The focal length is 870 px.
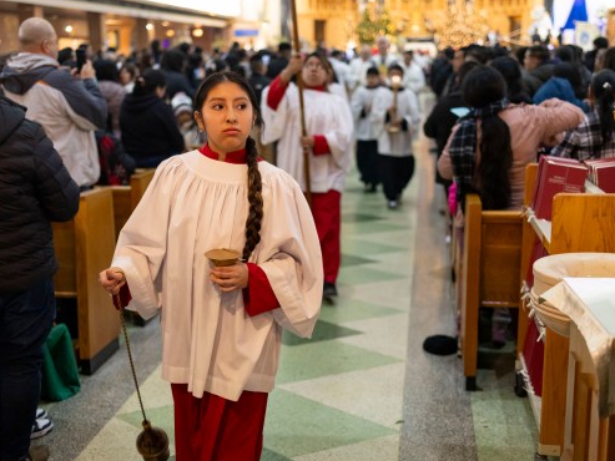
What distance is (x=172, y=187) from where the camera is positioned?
108 inches

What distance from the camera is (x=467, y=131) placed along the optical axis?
190 inches

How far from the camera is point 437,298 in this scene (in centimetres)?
623

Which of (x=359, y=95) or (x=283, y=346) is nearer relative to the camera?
(x=283, y=346)

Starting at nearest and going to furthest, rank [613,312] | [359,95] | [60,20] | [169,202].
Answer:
[613,312] → [169,202] → [359,95] → [60,20]

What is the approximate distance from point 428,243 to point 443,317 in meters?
2.23

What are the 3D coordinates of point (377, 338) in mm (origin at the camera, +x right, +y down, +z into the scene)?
(433, 670, 5422)

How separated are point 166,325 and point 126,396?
73.3 inches

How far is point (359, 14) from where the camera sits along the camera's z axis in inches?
1264

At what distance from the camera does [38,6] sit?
460 inches

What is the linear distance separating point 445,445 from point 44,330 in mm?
1823

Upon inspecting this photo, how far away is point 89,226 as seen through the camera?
15.3 ft

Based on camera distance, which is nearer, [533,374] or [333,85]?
[533,374]

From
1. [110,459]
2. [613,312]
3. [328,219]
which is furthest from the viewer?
[328,219]

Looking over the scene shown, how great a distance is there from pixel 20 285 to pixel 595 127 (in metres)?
3.12

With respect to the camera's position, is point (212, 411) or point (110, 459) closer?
point (212, 411)

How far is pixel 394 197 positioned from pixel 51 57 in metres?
5.41

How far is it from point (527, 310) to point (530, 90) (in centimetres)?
312

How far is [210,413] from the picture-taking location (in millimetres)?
2779

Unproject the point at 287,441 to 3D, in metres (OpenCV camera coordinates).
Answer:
(-0.09, 0.96, 3.98)

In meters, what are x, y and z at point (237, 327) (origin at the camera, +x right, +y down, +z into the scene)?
(-0.22, 0.30, 2.73)

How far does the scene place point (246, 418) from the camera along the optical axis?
2.80m

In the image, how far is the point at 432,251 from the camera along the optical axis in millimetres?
7682
